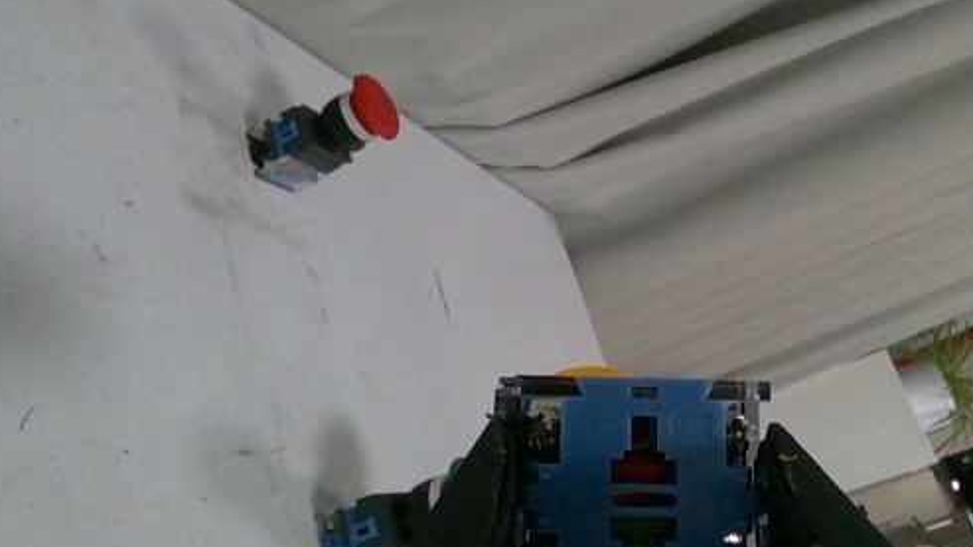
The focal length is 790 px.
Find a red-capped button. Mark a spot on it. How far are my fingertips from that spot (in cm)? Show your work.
Where the fingertips would meet: pixel (624, 421), depth ≈ 10.2 cm
Red-capped button: pixel (372, 105), depth ≈ 41.5 cm
Forward = object depth - fingertip depth = 41.5 - 10.2 = 31.3 cm
Right of the fingertips ≈ -10.6 cm
Down from the fingertips ≈ -10.0 cm
Total distance = sqrt(forward^2 + right^2 + down^2) = sqrt(31.3^2 + (-10.6)^2 + (-10.0)^2) = 34.5 cm
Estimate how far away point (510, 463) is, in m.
0.09
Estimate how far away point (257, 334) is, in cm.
37.6
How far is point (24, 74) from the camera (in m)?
0.31
